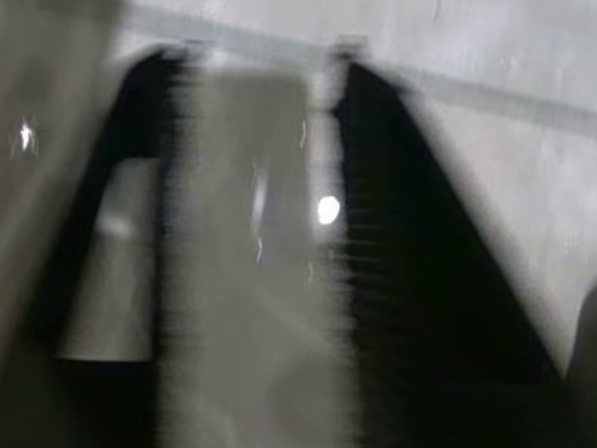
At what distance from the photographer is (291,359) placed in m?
0.301

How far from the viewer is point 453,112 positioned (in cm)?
31.0

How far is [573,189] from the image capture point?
12.55 inches

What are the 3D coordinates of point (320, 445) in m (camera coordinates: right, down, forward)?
(0.005, 0.067, 0.302)

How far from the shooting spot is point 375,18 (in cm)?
30.3

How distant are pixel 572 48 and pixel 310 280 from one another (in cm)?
11.3

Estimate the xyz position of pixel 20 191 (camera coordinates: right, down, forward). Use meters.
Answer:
(-0.085, -0.010, 0.281)

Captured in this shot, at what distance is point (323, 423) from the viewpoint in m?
0.303

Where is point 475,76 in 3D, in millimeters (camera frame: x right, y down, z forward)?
(55, -47, 310)

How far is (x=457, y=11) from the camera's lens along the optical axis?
1.010 ft

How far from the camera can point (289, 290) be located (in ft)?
0.989

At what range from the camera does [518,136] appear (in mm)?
314

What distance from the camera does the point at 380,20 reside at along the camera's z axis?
30.3cm
